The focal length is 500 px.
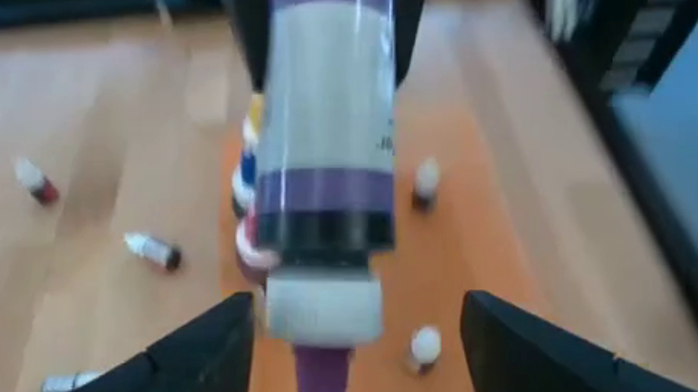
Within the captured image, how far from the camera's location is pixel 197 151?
1.474 ft

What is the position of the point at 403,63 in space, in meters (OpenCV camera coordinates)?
(0.014, -0.036, 0.138)

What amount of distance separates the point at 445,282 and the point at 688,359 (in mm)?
161

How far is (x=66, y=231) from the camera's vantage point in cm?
39.3

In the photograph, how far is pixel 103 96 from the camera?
1.625 feet

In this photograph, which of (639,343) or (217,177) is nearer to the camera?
(639,343)

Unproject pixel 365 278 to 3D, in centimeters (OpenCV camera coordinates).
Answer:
(0.3, 1.9, 11.1)

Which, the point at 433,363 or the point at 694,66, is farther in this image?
the point at 694,66

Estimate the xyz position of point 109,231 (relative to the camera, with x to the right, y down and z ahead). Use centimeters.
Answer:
(-20.1, 2.9, 39.4)

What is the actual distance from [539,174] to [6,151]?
49.1 centimetres

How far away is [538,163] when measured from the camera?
17.45 inches

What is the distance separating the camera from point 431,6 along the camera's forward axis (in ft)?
1.922

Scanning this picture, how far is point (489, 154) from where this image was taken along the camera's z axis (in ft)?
1.473

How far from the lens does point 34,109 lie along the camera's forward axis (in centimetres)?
48.4

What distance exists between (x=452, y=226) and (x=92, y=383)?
36.0 centimetres

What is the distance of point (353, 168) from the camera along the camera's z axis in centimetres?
11.0

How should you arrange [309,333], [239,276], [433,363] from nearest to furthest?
[309,333], [433,363], [239,276]

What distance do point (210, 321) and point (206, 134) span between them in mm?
401

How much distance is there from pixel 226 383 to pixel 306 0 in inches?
3.44

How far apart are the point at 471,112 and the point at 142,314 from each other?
340mm

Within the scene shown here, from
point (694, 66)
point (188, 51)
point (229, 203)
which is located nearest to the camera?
point (229, 203)

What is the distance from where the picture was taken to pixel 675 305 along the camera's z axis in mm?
364
